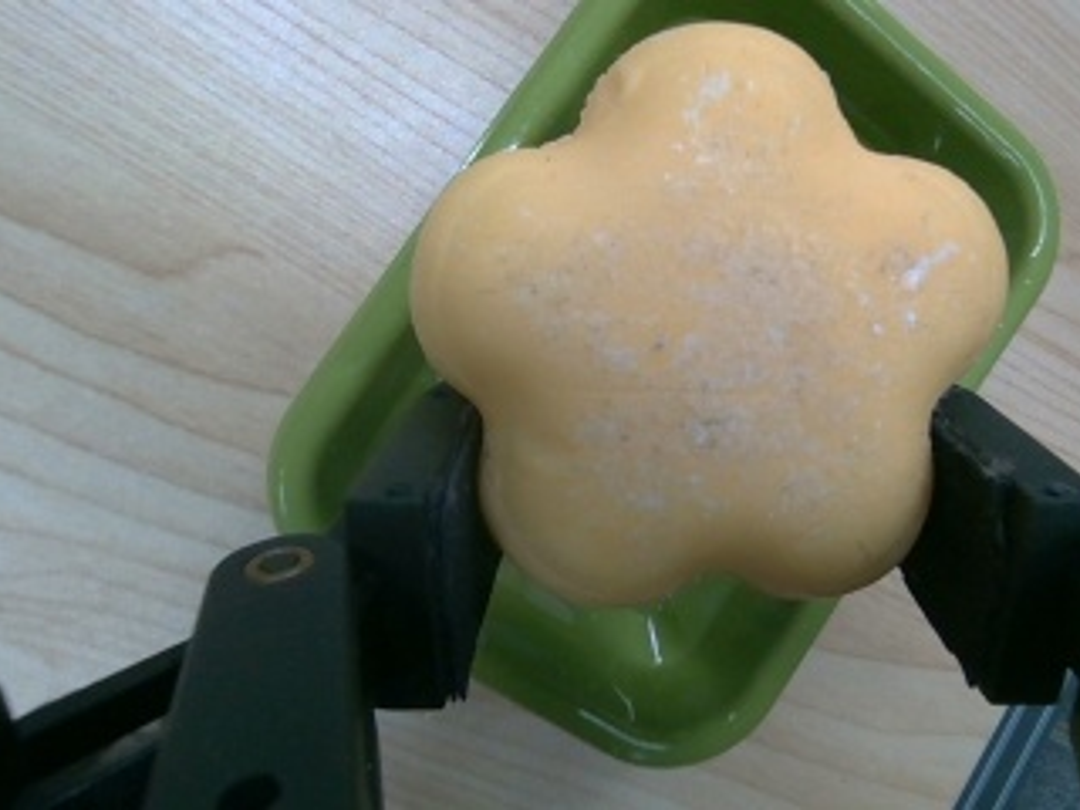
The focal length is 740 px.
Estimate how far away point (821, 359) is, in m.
0.075
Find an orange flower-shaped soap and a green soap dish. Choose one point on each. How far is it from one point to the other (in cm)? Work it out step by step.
Orange flower-shaped soap: at (707, 322), depth ~ 7.3 cm
Green soap dish: at (882, 102), depth ~ 13.4 cm
Gap in the image plane ~ 6.0 cm
Depth gap = 13.4 - 7.3 = 6.1 cm
Distance = sqrt(gap in the image plane**2 + depth gap**2) = sqrt(6.0**2 + 6.1**2) = 8.6 cm
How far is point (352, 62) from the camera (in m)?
0.140
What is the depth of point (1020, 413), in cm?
17.5
